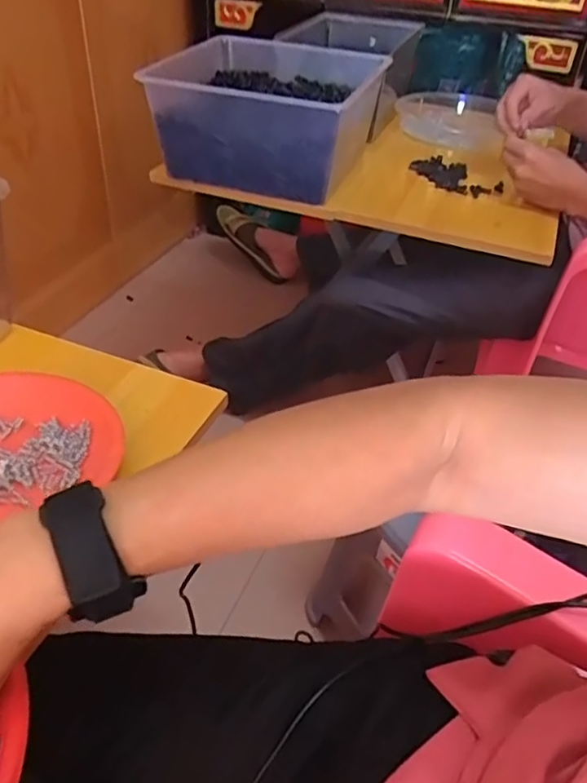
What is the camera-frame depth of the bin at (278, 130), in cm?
92.5
